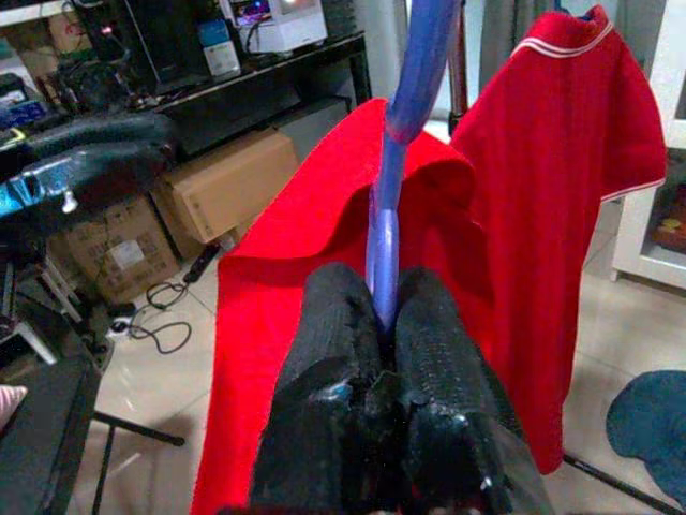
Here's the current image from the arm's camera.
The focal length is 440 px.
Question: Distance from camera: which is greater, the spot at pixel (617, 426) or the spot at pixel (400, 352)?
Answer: The spot at pixel (617, 426)

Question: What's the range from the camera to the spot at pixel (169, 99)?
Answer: 127.0 cm

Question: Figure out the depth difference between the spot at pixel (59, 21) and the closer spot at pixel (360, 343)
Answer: 119.3 cm

